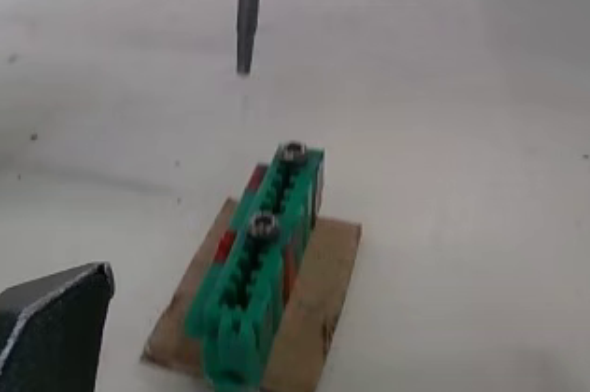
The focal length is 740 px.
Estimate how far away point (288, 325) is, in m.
0.123
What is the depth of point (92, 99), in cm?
17.7
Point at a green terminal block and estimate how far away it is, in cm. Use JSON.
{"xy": [236, 310], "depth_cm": 11.0}
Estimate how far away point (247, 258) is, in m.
0.118
